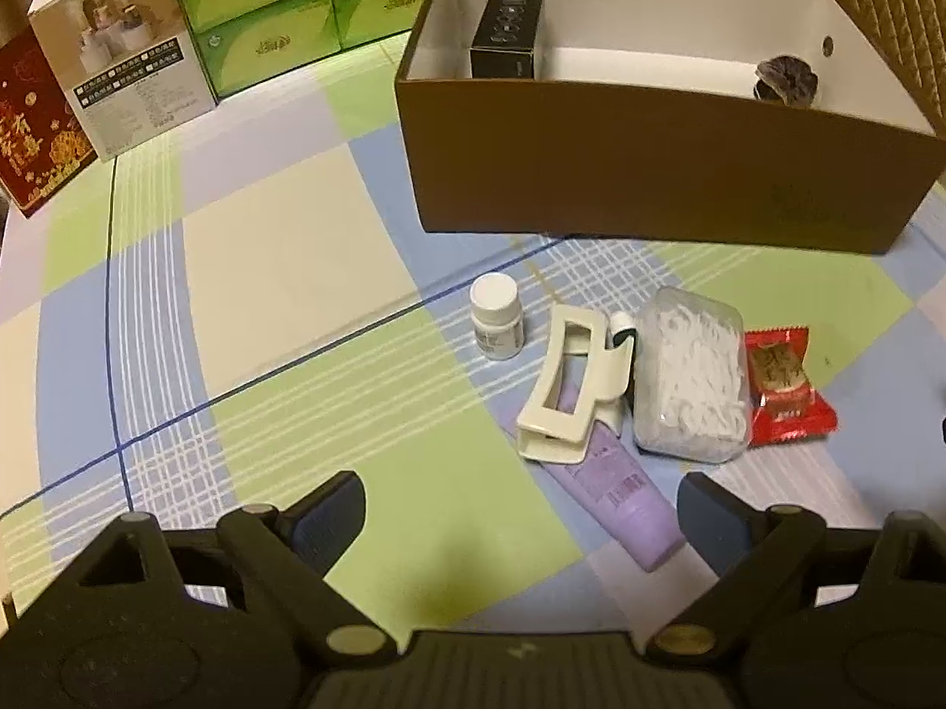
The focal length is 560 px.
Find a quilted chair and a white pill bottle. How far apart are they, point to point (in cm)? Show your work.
Quilted chair: pixel (919, 7), depth ≈ 58.3 cm
White pill bottle: pixel (497, 316), depth ≈ 28.1 cm
Difference in the image plane ≈ 80.1 cm
Depth difference = 58.3 − 28.1 = 30.2 cm
Total distance = √(difference in the image plane² + depth difference²) = √(80.1² + 30.2²) = 85.6 cm
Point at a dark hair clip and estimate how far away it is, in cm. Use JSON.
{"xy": [786, 81], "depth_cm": 40.7}
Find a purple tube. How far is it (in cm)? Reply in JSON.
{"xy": [621, 497], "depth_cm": 24.3}
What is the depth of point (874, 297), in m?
0.333
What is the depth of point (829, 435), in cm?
28.1
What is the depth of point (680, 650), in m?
0.058
